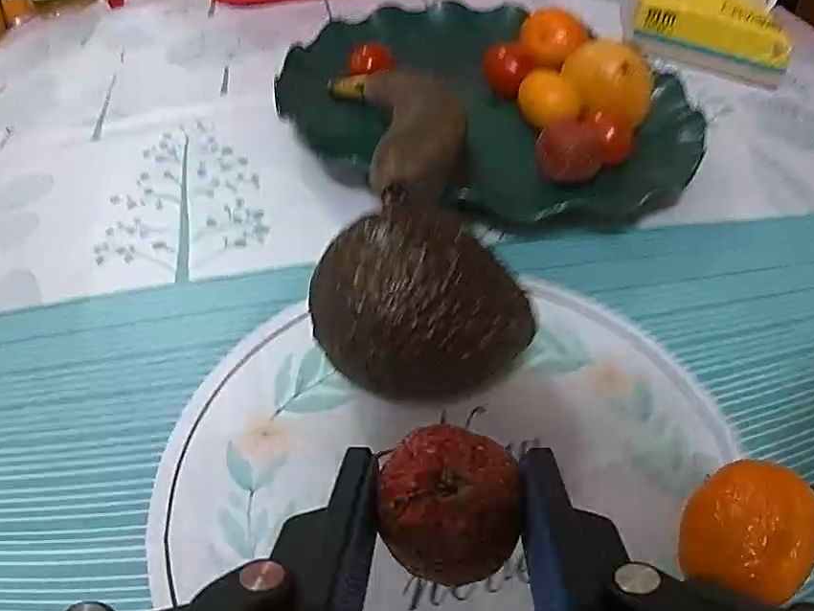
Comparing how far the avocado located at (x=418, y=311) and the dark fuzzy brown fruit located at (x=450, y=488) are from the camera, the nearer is the dark fuzzy brown fruit.
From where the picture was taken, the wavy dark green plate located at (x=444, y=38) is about 0.37 m away.
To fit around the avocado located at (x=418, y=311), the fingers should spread 0.06 m.
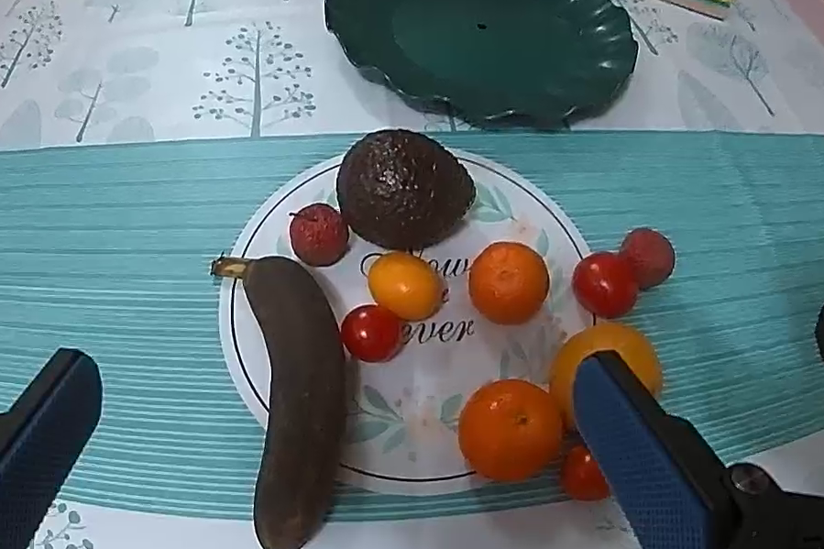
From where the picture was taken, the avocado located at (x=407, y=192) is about 0.27 m away.
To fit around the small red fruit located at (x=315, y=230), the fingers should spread 0.03 m.
